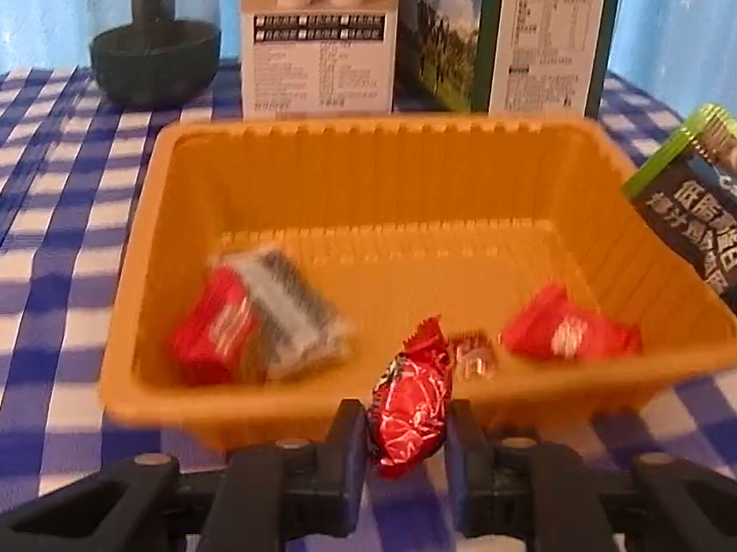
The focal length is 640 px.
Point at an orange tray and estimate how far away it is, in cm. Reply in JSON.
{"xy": [393, 163], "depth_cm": 38.5}
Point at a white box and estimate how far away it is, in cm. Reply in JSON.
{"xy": [322, 4], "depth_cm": 50.0}
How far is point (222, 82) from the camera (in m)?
0.600
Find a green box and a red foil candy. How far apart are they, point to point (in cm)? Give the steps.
Green box: at (548, 9), depth ≈ 46.8 cm
Red foil candy: at (412, 412), depth ≈ 14.5 cm
Gap in the image plane ≈ 25.6 cm
Depth gap = 46.8 - 14.5 = 32.3 cm
Straight-line distance = √(gap in the image plane² + depth gap²) = √(25.6² + 32.3²) = 41.2 cm
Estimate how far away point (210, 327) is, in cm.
24.6
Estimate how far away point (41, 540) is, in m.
0.063
